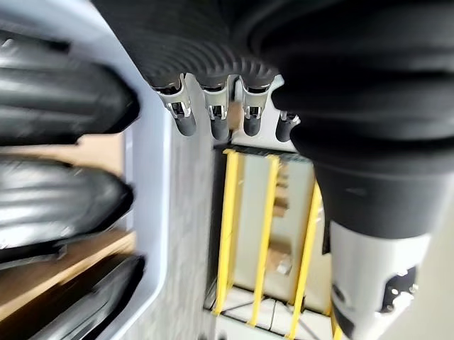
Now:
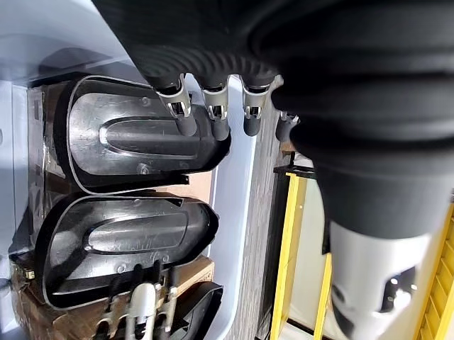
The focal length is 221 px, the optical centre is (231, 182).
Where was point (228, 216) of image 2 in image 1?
[147, 186]
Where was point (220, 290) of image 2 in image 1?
[142, 259]
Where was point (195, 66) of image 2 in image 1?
on the gripper
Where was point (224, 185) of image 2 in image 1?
[140, 153]
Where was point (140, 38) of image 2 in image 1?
on the gripper
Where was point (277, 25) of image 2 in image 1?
on the gripper
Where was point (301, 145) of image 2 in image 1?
on the gripper
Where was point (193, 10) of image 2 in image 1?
on the gripper
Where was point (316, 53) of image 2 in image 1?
on the gripper
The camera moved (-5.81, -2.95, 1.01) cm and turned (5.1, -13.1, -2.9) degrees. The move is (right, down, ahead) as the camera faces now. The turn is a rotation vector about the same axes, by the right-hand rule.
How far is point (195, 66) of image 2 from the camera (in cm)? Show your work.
Match in image 1: it moves with the camera, so can't triangulate
Depth ≈ 8.7 cm
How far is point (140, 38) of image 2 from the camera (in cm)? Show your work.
Match in image 1: it moves with the camera, so can't triangulate
Depth ≈ 7.4 cm
